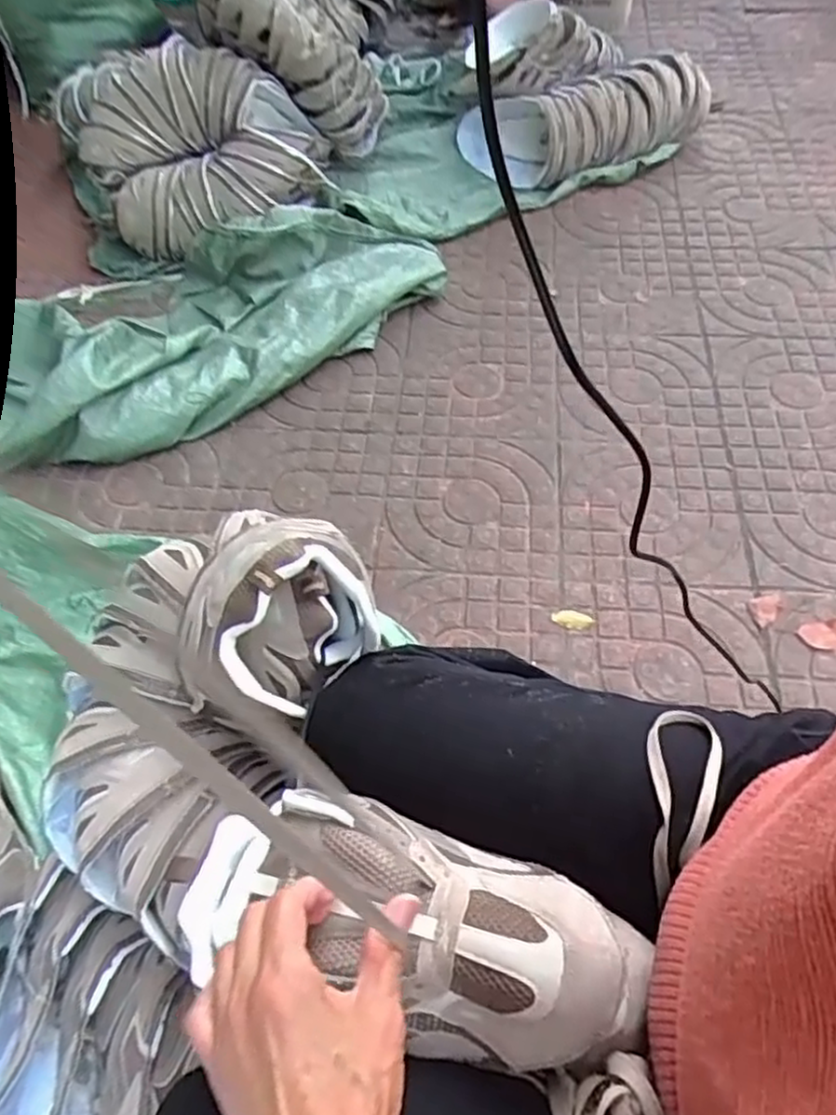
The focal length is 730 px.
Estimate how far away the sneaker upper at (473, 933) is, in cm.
41.4
